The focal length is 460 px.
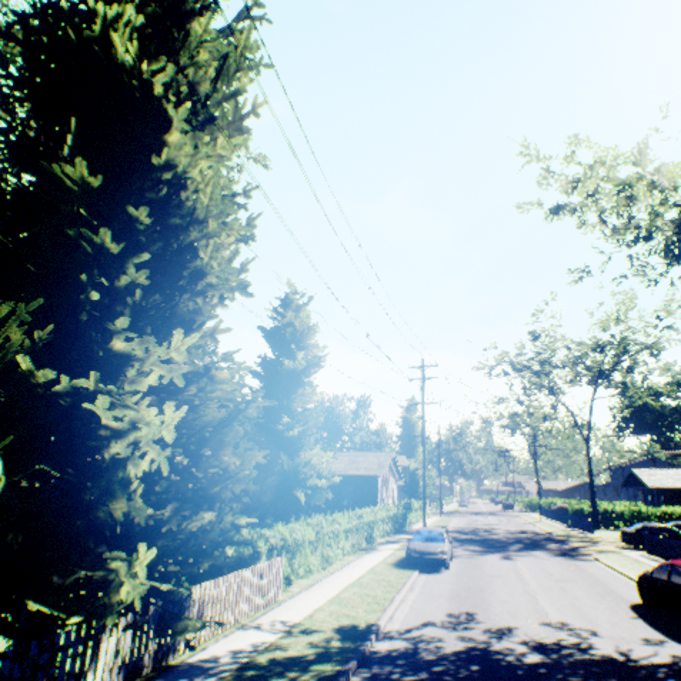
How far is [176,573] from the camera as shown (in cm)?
1299

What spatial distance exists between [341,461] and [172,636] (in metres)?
34.3

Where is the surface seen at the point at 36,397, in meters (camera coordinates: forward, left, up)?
(6.69, 4.31, -0.83)

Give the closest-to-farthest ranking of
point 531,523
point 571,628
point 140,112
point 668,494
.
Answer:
point 140,112 < point 571,628 < point 531,523 < point 668,494

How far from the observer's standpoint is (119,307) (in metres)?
7.93

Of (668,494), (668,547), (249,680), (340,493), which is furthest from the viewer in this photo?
(668,494)

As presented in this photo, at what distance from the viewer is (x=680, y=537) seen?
92.7ft

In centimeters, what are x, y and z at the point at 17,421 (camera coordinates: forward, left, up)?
(663, 453, -117)

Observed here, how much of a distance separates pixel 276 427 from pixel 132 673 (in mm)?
26750

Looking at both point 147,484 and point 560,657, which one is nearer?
point 147,484

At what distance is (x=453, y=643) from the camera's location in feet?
34.0

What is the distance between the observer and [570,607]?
13.7m

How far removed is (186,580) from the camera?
1305 centimetres

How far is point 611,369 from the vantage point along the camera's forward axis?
45.8 meters

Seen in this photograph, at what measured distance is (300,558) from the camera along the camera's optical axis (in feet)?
53.4

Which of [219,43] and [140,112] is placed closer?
[140,112]

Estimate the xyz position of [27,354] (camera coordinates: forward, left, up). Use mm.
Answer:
(6443, 4246, -217)

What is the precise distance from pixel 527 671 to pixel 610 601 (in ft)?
26.7

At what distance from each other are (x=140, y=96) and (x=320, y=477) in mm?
31239

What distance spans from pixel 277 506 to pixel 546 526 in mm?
29020

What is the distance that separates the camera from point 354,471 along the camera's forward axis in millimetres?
37337

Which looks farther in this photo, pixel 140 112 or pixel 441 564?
pixel 441 564

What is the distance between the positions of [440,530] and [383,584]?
6542mm
